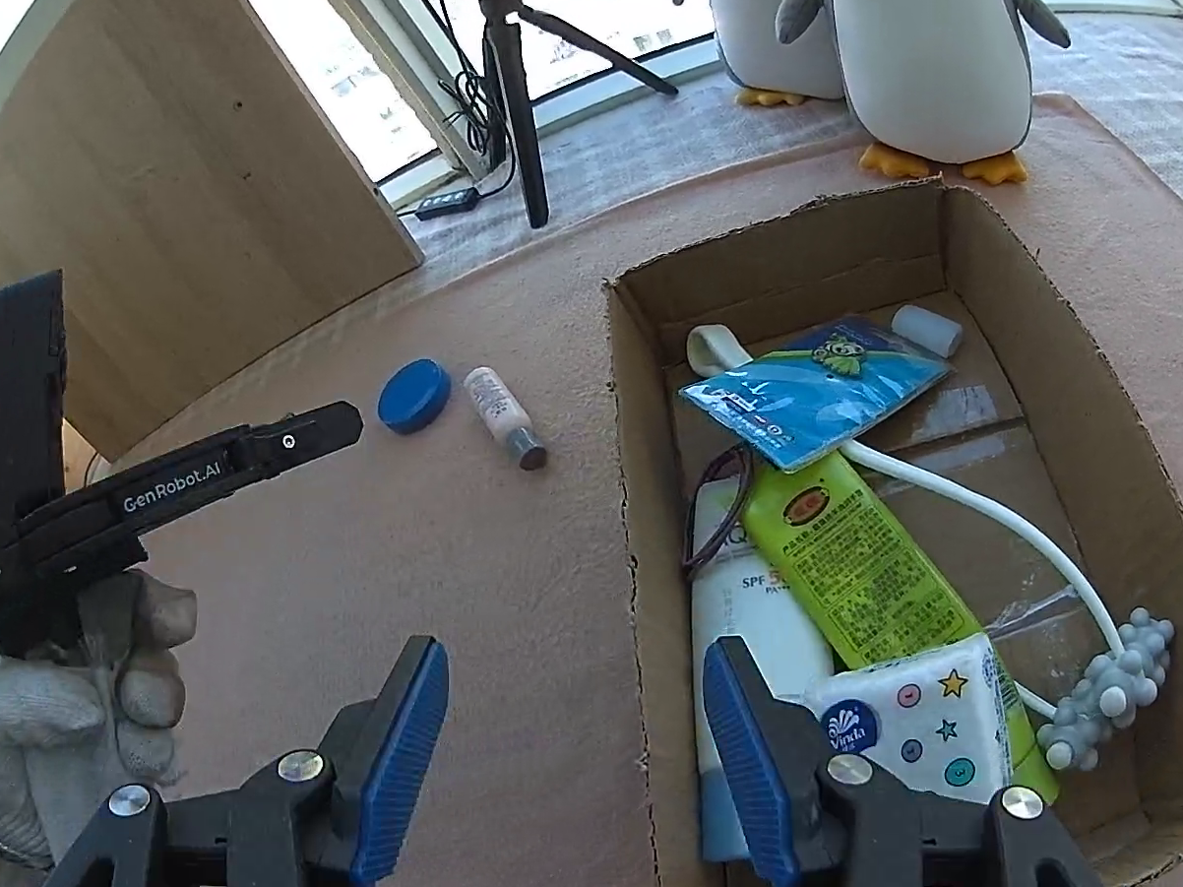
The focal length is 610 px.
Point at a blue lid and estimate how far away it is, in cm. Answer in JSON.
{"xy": [413, 399], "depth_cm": 36.0}
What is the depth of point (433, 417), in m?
0.36
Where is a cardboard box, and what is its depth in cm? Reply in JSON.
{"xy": [1037, 425], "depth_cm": 19.0}
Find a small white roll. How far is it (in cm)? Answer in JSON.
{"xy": [922, 327], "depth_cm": 22.2}
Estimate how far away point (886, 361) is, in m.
0.22
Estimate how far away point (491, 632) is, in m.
0.27
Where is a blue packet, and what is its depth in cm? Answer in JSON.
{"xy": [829, 385], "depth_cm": 21.7}
